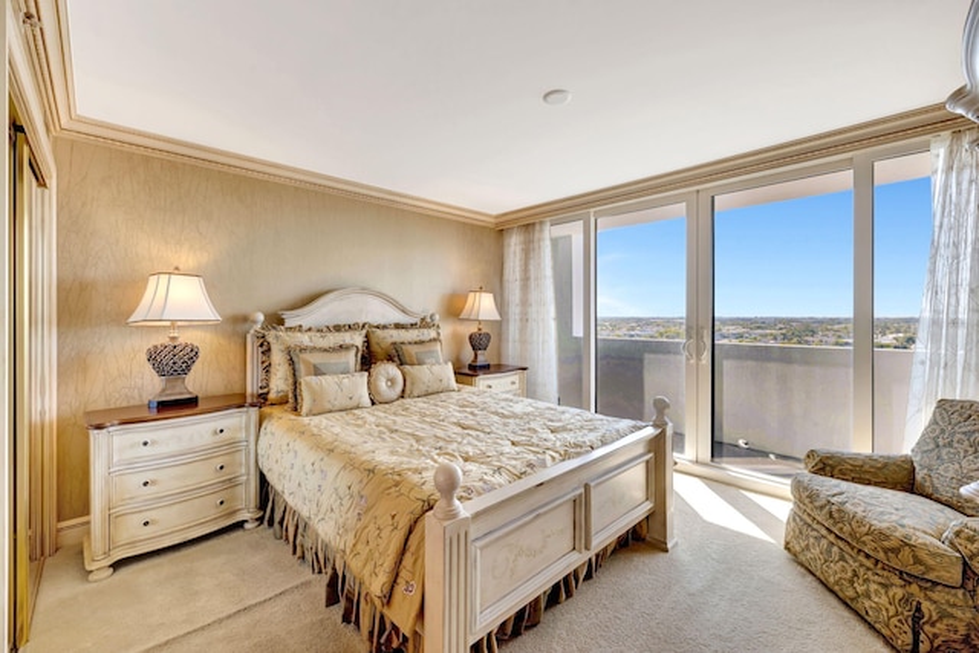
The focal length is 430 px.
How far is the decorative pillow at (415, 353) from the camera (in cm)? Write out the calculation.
Endpoints: (395, 354), (442, 350)
Real size ~ 38.0 cm
Apparent size = sqrt((442 - 395)**2 + (354 - 350)**2) = 47 px
Depth = focal length * real size / apparent size = 430 * 38.0 / 47 = 347.7 cm
